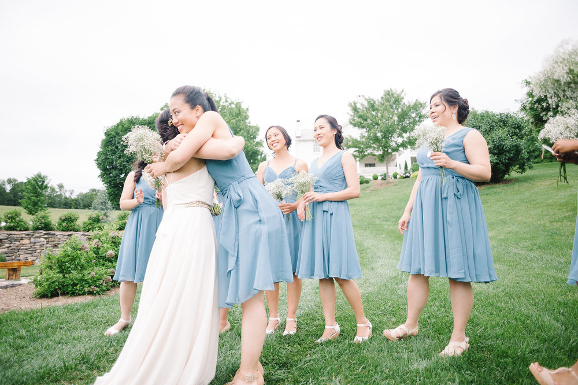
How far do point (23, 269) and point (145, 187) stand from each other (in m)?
15.0

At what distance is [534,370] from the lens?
2.42 m

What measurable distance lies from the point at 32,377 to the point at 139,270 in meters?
1.64

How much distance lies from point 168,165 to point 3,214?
64.8 ft

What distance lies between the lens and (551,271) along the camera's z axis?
21.1 ft

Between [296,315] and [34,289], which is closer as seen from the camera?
[296,315]

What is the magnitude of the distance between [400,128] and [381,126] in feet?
6.51

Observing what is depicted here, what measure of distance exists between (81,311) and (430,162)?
5.92 meters

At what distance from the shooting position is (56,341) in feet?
12.6

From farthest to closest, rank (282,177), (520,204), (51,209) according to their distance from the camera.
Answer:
1. (51,209)
2. (520,204)
3. (282,177)

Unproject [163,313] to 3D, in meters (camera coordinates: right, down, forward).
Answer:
(-0.95, 0.91, 2.41)

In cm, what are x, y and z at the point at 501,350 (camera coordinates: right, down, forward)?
(206, 154, 311)

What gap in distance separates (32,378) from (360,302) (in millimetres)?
3283

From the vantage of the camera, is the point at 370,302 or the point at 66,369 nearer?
the point at 66,369

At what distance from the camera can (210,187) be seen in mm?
2838

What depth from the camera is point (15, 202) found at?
2309cm

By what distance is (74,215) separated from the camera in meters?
17.8

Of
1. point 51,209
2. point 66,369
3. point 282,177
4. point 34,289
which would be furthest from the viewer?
point 51,209

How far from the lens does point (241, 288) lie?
96.3 inches

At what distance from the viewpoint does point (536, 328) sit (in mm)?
3652

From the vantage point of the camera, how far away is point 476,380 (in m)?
2.58

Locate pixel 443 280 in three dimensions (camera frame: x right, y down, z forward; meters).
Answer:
(3.09, 1.75, 6.39)
